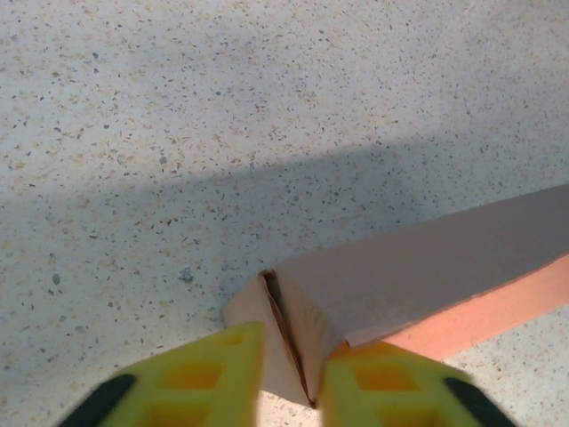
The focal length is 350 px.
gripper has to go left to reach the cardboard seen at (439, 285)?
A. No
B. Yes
A.
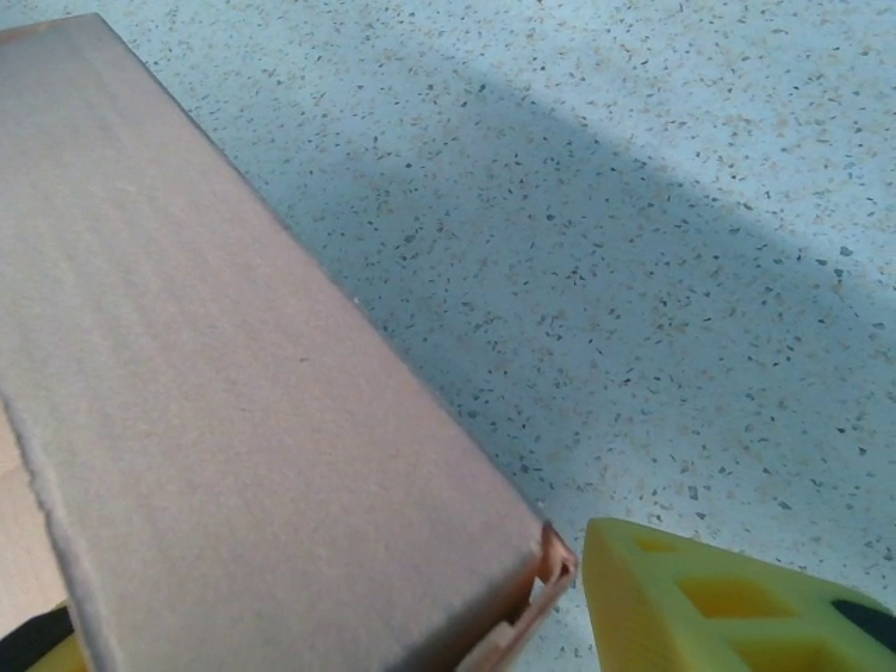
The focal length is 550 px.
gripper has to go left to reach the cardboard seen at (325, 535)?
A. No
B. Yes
B.
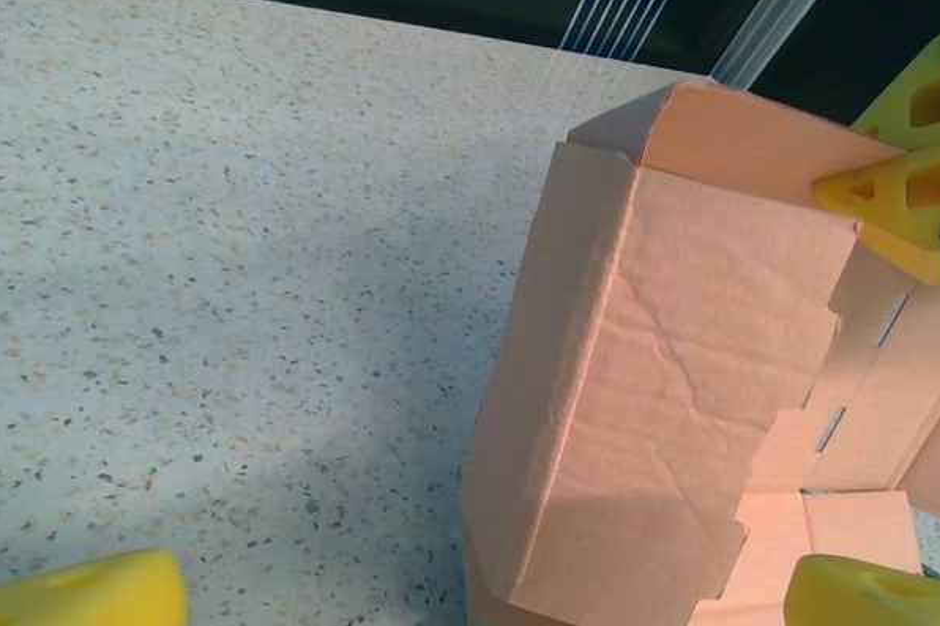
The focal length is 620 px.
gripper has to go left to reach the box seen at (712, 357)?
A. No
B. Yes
A.
